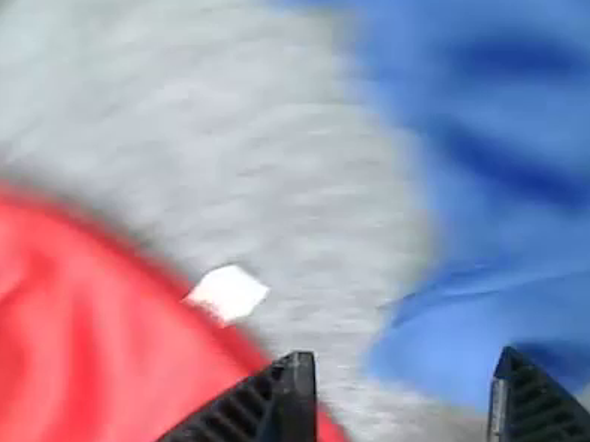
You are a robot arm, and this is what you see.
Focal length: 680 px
true width of the small white tag - 20 mm.
distance the red shirt @ (14,348) to the small white tag @ (224,293) - 75 mm.
